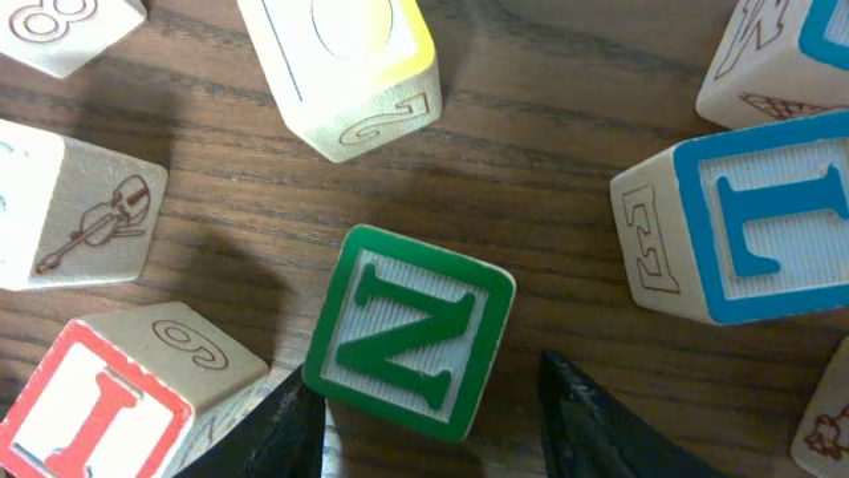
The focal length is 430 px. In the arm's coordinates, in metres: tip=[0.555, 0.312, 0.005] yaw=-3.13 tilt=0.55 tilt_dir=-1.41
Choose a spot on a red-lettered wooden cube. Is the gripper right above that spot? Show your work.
Red-lettered wooden cube: at (139, 387)
Going straight down, the gripper lands at: (419, 394)
Offset right in the picture ≈ -0.048 m
Offset up in the picture ≈ 0.006 m
Picture right, in the arm's axes = (cos(yaw), sin(yaw)) = (cos(-3.13), sin(-3.13)) = (-1.000, -0.012)
Picture up, in the arm's axes = (-sin(yaw), cos(yaw)) = (0.012, -1.000)
Move = offset right × picture right + offset up × picture up = -0.048 × (-1.000, -0.012) + 0.006 × (0.012, -1.000) = (0.048, -0.005) m
Target = tip + move = (0.555, 0.312) + (0.048, -0.005) = (0.603, 0.307) m
Length of the move = √(0.048² + (-0.005)²) = 0.048 m
Lined up (within 0.02 m)? 0.048 ≥ 0.02, so no
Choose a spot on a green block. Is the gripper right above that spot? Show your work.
Green block: at (419, 299)
Going straight down, the gripper lands at: (419, 394)
Offset right in the picture ≈ 0.002 m
Offset up in the picture ≈ 0.021 m
Picture right, in the arm's axes = (cos(yaw), sin(yaw)) = (cos(-3.13), sin(-3.13)) = (-1.000, -0.012)
Picture up, in the arm's axes = (-sin(yaw), cos(yaw)) = (0.012, -1.000)
Move = offset right × picture right + offset up × picture up = 0.002 × (-1.000, -0.012) + 0.021 × (0.012, -1.000) = (-0.002, -0.021) m
Target = tip + move = (0.555, 0.312) + (-0.002, -0.021) = (0.553, 0.291) m
Length of the move = √((-0.002)² + (-0.021)²) = 0.021 m
Lined up (within 0.02 m)? 0.021 ≥ 0.02, so no
